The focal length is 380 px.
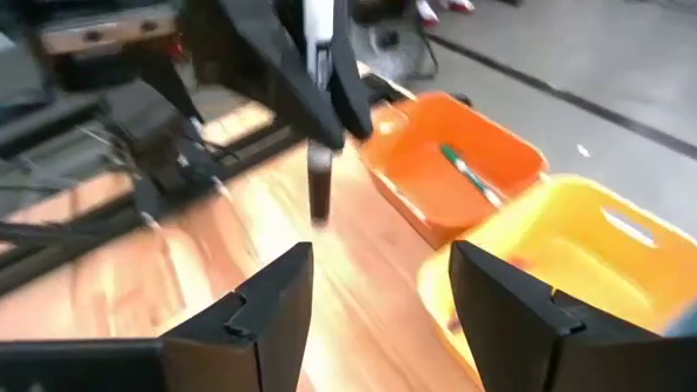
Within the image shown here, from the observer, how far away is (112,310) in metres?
0.460

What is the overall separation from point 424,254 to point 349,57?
0.317 meters

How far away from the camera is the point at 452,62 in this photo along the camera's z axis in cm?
243.4

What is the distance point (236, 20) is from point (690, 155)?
199.0cm

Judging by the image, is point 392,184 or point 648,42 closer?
point 392,184

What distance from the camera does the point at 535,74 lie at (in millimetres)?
2151

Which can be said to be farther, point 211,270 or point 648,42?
point 648,42

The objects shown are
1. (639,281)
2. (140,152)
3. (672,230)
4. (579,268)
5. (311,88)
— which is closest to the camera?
(311,88)

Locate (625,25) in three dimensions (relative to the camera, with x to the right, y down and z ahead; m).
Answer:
(1.722, -1.061, 2.334)

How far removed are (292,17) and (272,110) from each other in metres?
0.045

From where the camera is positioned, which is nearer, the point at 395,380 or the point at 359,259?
the point at 395,380

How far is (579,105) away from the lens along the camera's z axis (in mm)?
1893

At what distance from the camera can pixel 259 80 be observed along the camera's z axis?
0.535 feet

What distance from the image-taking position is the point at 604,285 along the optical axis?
0.365m

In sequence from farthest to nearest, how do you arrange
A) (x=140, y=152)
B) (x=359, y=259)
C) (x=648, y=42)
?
(x=648, y=42)
(x=140, y=152)
(x=359, y=259)

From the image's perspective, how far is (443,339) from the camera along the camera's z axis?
1.098 ft

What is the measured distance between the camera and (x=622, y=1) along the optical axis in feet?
8.417

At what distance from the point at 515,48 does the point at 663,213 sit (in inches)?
56.77

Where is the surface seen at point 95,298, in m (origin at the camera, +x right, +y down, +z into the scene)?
(-0.316, 0.128, 0.476)

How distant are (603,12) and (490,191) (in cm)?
282.4

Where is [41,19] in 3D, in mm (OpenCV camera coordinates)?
(-110, -63, 135)

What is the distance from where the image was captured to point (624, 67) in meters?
2.038

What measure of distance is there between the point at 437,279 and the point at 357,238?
5.91 inches
